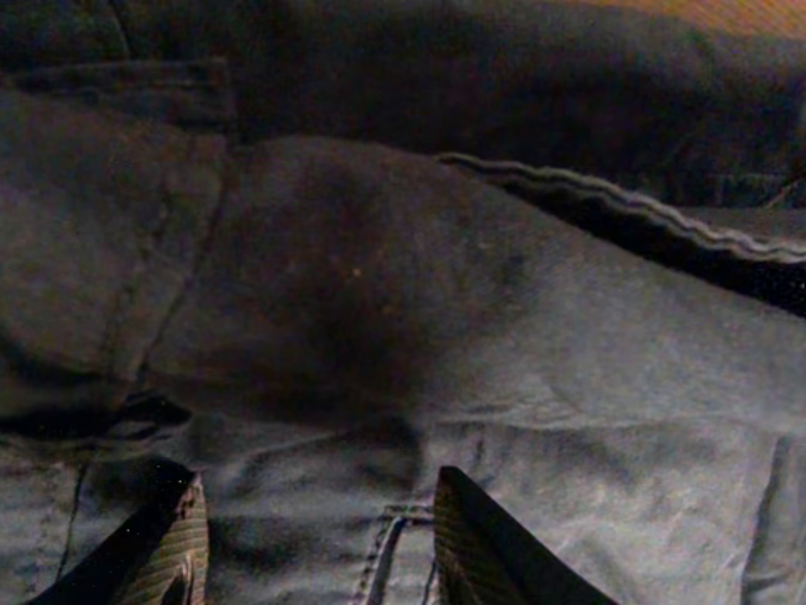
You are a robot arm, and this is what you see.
Right now, the cloth at (76, 257) is 56 millimeters from the gripper tips.
